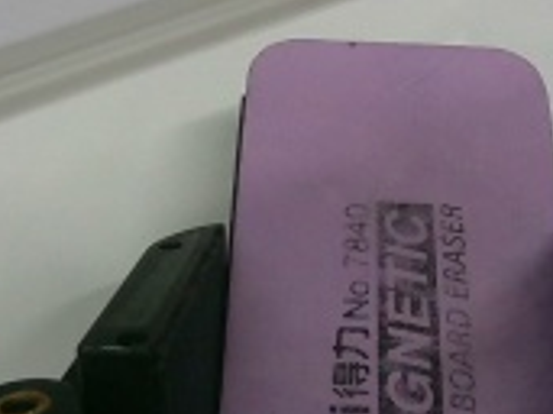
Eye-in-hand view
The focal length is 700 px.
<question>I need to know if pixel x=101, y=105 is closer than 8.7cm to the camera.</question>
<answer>no</answer>
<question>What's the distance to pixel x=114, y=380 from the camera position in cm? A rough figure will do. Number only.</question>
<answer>7</answer>
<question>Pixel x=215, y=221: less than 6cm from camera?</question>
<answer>no</answer>
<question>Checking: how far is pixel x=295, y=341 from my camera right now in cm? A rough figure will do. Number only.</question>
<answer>9</answer>
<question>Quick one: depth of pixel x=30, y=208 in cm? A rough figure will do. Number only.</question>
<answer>14</answer>
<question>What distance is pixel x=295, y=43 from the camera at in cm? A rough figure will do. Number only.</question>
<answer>11</answer>
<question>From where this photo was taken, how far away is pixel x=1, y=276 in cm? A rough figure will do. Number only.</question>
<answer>13</answer>
